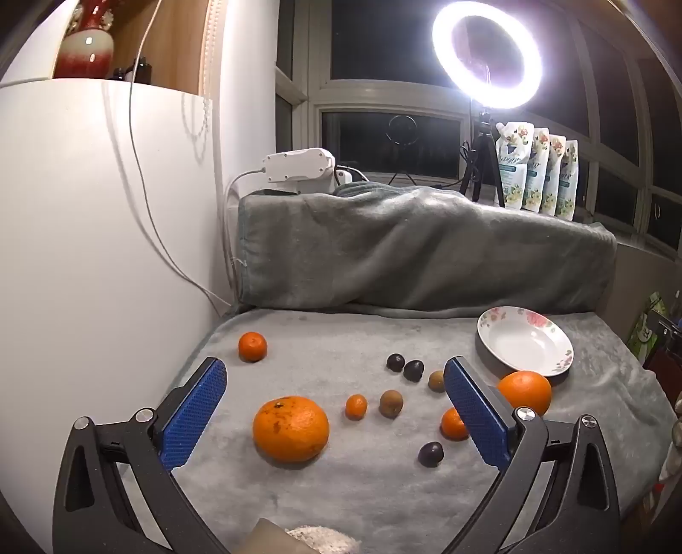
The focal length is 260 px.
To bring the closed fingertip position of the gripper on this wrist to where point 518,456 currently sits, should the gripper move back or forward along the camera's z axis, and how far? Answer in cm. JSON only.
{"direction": "back", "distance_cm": 8.6}

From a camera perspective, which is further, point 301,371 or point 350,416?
point 301,371

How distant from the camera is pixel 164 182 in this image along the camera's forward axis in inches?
10.64

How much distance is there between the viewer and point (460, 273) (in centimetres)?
40.6

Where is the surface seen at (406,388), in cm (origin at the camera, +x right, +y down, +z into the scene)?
(8.7, 13.0, 30.0)

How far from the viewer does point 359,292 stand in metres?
0.436

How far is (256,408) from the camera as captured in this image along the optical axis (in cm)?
26.8

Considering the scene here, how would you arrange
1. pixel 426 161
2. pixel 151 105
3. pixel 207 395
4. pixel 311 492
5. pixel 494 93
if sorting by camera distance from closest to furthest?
pixel 207 395
pixel 311 492
pixel 151 105
pixel 494 93
pixel 426 161

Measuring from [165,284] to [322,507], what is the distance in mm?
316

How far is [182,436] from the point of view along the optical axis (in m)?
0.064

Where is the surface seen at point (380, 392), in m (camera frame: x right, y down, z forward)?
(0.054, 0.133, 0.296)

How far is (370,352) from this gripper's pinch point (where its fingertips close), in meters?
0.247

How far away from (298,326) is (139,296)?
25.0 cm

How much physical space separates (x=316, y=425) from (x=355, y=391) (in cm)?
9.8

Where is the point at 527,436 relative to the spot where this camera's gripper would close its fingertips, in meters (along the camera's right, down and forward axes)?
(0.056, 0.010, -0.080)

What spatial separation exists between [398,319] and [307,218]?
226 millimetres

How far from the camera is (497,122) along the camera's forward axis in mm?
508

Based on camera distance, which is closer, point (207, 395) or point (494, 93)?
point (207, 395)

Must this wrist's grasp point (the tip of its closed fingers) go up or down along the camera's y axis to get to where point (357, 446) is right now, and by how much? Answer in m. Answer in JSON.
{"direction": "down", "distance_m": 0.131}

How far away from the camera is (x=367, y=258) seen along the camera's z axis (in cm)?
40.9

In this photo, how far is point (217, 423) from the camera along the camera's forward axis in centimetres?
24.1

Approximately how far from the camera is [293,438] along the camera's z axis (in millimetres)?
193

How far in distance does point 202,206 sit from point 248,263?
0.124 m

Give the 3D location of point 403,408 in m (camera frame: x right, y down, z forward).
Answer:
(0.077, 0.145, 0.272)

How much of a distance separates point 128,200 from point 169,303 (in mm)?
152

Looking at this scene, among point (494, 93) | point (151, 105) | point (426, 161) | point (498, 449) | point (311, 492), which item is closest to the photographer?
point (498, 449)

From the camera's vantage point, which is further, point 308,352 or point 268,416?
point 308,352
